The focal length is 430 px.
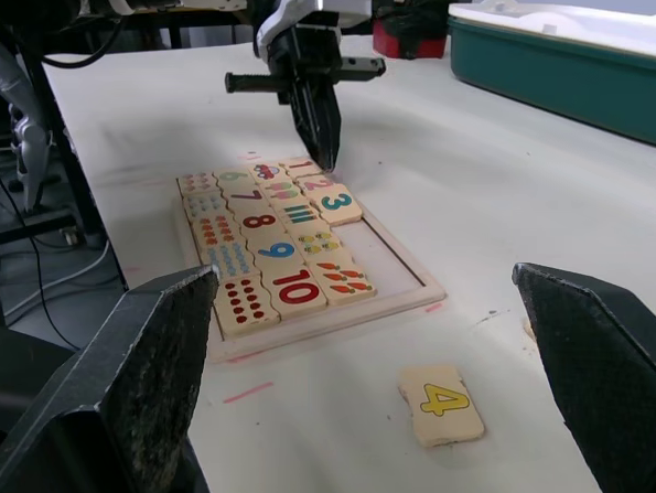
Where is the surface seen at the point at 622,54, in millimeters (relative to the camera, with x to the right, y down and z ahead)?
(275, -179, 399)

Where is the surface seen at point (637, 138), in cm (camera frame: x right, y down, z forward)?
(31.4, -11.0, 43.3)

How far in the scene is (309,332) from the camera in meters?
0.21

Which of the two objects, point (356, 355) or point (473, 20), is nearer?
point (356, 355)

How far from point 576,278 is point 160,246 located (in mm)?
240

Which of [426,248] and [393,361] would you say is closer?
[393,361]

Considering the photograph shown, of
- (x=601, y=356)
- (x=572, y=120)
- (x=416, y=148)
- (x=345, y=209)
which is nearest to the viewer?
(x=601, y=356)

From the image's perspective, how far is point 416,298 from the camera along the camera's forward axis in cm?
23.4

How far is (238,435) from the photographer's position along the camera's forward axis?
0.547ft

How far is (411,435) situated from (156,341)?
131 mm

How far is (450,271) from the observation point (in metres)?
0.26

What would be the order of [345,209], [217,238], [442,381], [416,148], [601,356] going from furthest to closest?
[416,148] > [345,209] > [217,238] > [442,381] > [601,356]

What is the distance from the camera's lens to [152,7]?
35.5 centimetres

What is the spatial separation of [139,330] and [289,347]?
0.14 meters

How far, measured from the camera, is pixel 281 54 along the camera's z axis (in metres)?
0.32

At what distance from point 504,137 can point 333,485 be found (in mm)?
392

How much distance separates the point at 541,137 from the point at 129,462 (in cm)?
48.1

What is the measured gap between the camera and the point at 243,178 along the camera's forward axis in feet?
1.11

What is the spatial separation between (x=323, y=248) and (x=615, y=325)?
201 mm

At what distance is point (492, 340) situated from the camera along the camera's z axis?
212 millimetres

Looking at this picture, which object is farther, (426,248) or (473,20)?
(473,20)

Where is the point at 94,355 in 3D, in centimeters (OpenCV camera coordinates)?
(-3.4, 1.6, 6.1)

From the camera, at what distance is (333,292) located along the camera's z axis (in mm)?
230
